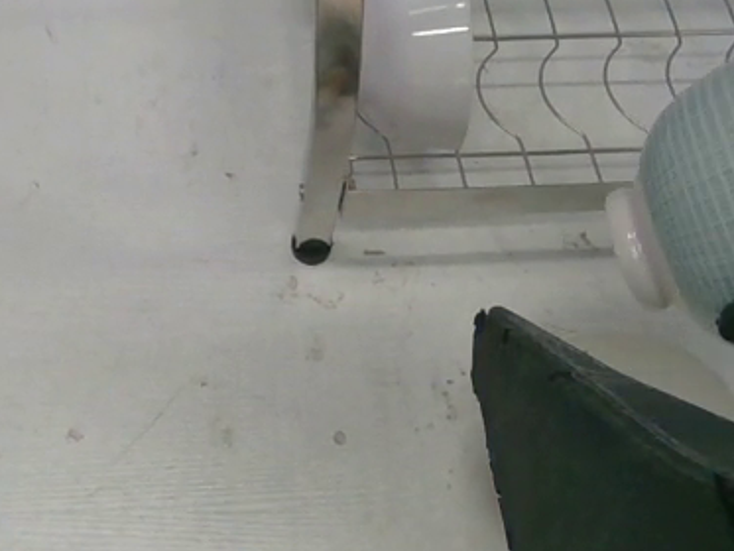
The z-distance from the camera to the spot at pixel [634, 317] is 50.4 cm.
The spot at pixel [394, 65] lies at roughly 41.5 cm from the camera.
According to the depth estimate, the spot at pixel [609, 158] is 55.0 cm from the camera.
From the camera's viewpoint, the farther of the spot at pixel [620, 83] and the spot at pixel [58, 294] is the spot at pixel [620, 83].
